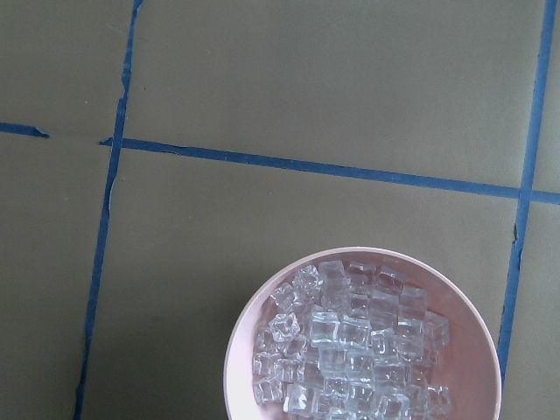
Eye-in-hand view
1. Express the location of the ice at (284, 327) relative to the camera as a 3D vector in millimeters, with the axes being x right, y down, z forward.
(3, 102, 346)
